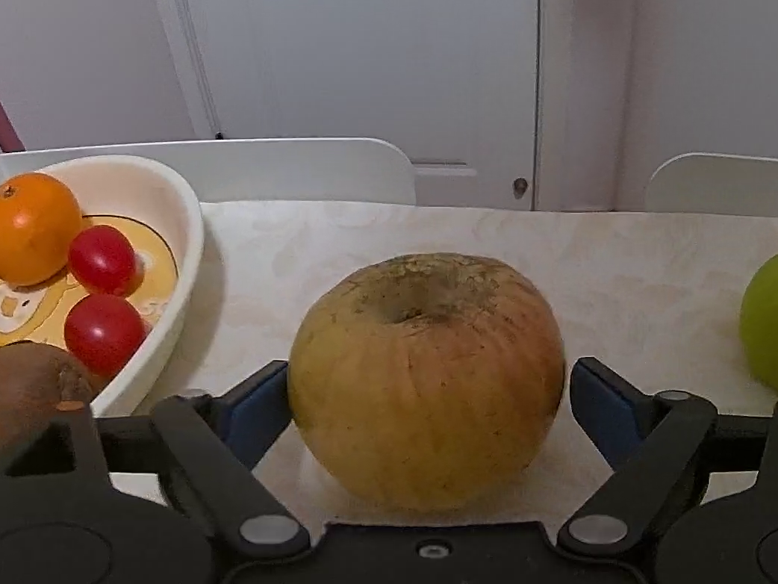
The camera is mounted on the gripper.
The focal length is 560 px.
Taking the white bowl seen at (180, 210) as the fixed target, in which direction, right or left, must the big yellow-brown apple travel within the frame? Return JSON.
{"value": "left"}
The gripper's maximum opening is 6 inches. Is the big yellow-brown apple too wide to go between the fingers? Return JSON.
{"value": false}
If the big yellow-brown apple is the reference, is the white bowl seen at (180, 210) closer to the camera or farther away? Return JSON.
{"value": "farther"}
